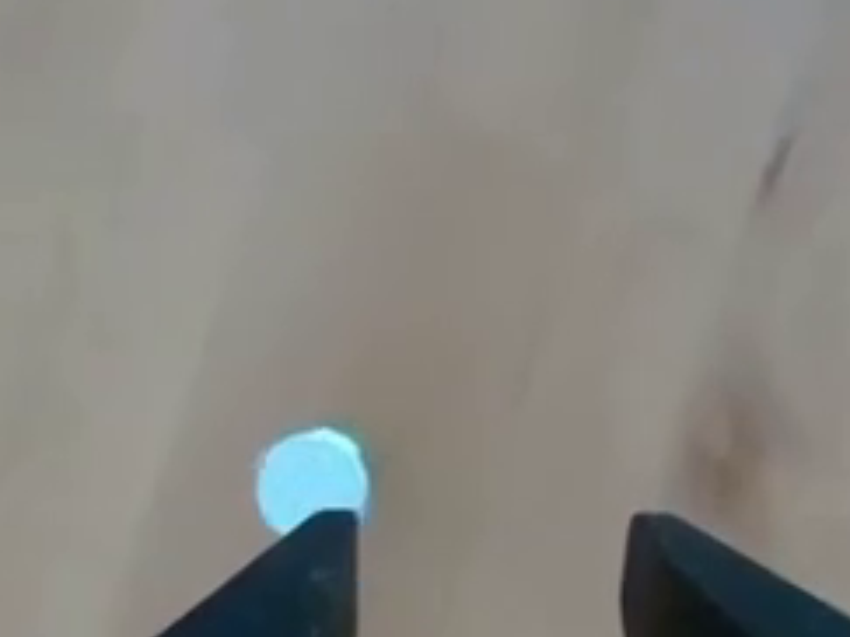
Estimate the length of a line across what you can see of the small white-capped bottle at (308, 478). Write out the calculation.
Physical size ≈ 2.7 cm
Edges: (257, 489), (366, 466)
Size in pixels = √((366 − 257)² + (489 − 466)²) = 111 px
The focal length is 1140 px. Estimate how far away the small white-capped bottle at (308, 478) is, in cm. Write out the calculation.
Depth = focal length × physical size ÷ size in pixels = 1140 × 2.7 ÷ 111 = 27.7 cm
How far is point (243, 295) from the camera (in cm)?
33.2
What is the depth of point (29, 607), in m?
0.338
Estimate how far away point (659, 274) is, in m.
0.328
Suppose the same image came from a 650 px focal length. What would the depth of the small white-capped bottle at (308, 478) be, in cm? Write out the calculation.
Depth = focal length × physical size ÷ size in pixels = 650 × 2.7 ÷ 111 = 15.8 cm
